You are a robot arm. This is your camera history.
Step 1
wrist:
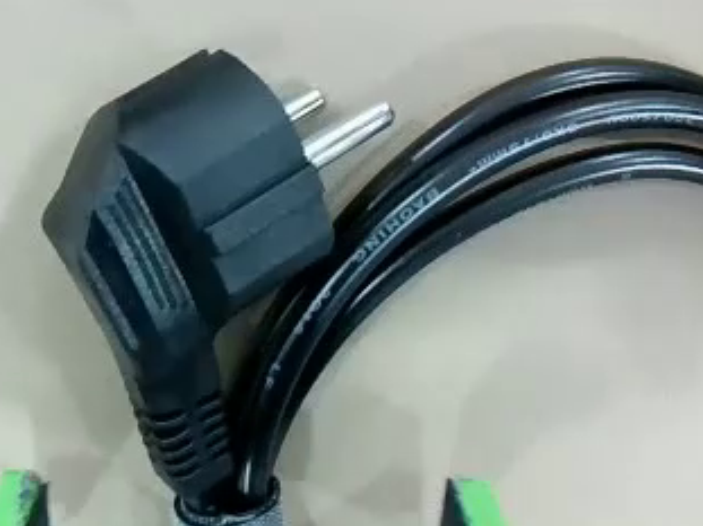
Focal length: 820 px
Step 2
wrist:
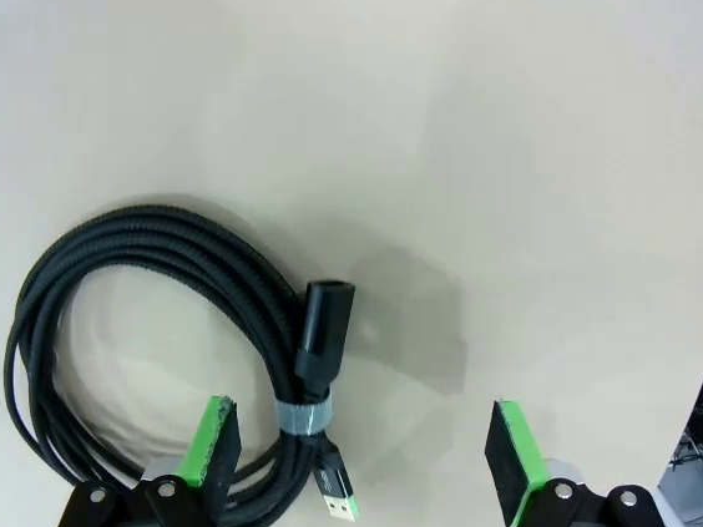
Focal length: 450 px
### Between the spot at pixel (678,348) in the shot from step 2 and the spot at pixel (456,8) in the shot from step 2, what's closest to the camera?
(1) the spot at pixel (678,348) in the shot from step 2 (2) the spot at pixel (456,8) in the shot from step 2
2

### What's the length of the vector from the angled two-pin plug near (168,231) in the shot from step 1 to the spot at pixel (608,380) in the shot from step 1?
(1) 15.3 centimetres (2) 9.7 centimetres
2

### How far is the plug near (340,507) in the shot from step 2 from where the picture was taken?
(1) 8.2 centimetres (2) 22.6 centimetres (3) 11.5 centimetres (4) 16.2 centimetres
4

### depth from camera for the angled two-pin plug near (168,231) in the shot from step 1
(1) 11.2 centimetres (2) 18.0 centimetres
1

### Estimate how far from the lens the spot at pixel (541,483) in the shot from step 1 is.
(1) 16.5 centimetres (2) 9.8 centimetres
1

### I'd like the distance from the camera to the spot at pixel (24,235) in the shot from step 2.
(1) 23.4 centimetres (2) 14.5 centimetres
2

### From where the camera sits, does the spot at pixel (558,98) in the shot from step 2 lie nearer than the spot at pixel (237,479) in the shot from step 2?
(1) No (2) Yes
2

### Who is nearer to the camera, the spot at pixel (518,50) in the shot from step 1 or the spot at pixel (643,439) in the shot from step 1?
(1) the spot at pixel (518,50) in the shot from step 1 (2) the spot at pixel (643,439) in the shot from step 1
1

